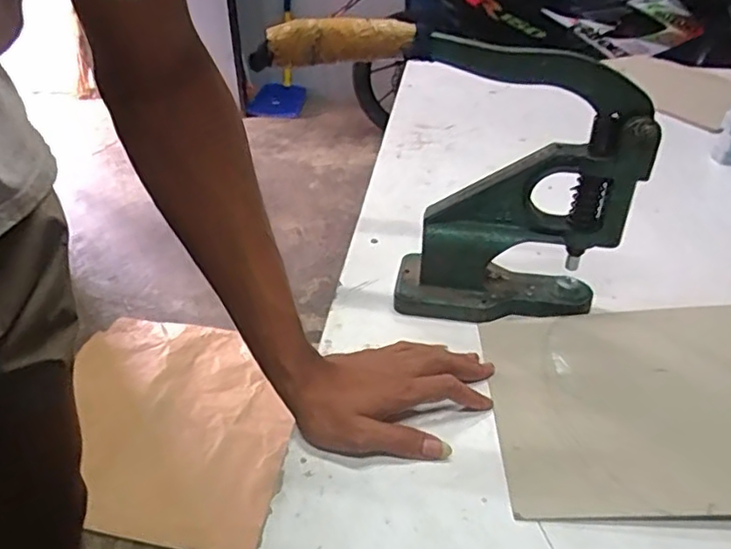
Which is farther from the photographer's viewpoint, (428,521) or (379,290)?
(379,290)

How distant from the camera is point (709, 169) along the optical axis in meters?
0.963

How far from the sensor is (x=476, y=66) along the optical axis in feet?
1.610

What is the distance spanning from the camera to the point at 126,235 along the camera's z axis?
6.768 feet

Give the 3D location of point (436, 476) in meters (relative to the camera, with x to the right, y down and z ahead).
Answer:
(0.052, 0.146, 0.430)

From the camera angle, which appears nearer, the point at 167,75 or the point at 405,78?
the point at 167,75

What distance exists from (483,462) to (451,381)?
6.3cm

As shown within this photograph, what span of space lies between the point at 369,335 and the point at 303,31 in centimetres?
27.5

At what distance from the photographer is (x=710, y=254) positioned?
0.684m

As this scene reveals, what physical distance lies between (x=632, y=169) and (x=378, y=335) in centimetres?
27.0

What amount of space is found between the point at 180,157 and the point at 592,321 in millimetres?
395

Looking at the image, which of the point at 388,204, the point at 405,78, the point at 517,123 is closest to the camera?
the point at 388,204

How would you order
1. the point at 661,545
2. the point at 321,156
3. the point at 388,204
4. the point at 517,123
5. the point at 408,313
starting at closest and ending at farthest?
1. the point at 661,545
2. the point at 408,313
3. the point at 388,204
4. the point at 517,123
5. the point at 321,156

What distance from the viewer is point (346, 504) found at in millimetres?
411

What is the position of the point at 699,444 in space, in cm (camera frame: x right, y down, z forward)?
(23.8, 12.1, 41.9)

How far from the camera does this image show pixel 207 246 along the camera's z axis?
43.0 cm

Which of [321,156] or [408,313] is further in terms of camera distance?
[321,156]

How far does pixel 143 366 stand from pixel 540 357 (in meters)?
1.236

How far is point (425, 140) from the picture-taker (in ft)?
3.254

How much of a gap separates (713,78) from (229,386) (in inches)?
53.29

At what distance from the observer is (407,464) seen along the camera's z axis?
43.6cm

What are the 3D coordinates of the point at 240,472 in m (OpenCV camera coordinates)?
(-0.257, 0.407, 1.237)

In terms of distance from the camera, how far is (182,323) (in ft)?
5.428
